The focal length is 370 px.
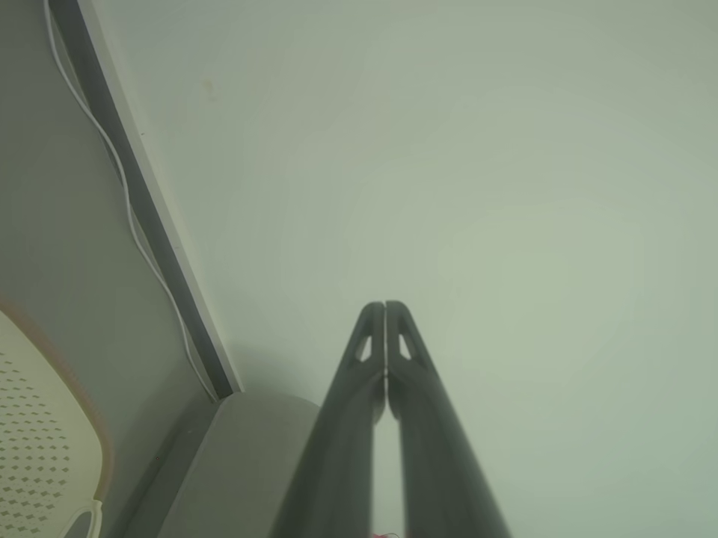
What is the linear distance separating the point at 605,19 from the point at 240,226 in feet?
2.185

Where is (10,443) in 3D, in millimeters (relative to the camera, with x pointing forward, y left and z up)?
(430, 407, -203)

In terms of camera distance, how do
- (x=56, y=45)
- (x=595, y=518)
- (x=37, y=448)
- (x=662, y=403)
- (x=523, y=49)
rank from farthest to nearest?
1. (x=595, y=518)
2. (x=662, y=403)
3. (x=56, y=45)
4. (x=523, y=49)
5. (x=37, y=448)

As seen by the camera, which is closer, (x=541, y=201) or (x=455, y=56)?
(x=455, y=56)

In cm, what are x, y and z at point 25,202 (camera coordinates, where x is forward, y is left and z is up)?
(51.9, 45.0, 9.0)

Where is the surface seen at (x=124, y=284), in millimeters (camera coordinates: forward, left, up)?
(685, 417, -28)

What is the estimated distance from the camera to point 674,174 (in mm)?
552

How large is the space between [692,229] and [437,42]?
1.791 ft

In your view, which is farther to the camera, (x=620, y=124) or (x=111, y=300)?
(x=111, y=300)

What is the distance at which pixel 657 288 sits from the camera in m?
0.648

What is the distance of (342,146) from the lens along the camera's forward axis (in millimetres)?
618

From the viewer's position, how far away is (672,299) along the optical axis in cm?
65.5

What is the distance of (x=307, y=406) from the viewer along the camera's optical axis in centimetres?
75.3

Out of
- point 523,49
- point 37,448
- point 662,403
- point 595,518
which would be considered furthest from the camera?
point 595,518

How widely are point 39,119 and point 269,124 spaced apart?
1.048 ft

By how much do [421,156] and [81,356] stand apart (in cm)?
62.2

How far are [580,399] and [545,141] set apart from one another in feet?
2.024

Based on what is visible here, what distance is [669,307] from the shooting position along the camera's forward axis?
66.3 centimetres

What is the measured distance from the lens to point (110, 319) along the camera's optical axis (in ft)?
2.124

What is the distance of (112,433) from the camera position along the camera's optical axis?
62.4 centimetres

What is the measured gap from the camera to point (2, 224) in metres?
0.488

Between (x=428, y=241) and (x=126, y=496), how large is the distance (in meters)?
0.700

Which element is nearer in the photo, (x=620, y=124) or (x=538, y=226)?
(x=620, y=124)
